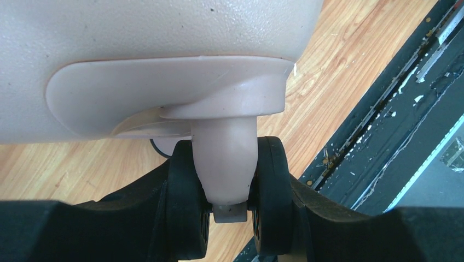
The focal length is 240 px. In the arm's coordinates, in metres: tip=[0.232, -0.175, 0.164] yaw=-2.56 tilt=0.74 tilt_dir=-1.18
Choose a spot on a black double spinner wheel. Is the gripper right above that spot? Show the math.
Black double spinner wheel: at (270, 191)
Going straight down, the gripper lands at: (235, 162)
Offset right in the picture ≈ 0.002 m
Offset up in the picture ≈ 0.007 m (measured parallel to the ground, though from here the point appears below the landing spot)
Picture right, in the arm's axes = (cos(yaw), sin(yaw)) = (cos(-2.56), sin(-2.56)) = (-0.836, -0.549)
Picture up, in the arm's axes = (-sin(yaw), cos(yaw)) = (0.549, -0.836)
Move = offset right · picture right + offset up · picture up = 0.002 · (-0.836, -0.549) + 0.007 · (0.549, -0.836) = (0.002, -0.007) m
Target = tip + move = (0.232, -0.175) + (0.002, -0.007) = (0.234, -0.182) m
Distance to move = √(0.002² + (-0.007)²) = 0.007 m
Lined up (within 0.02 m)? 0.007 < 0.02, so yes
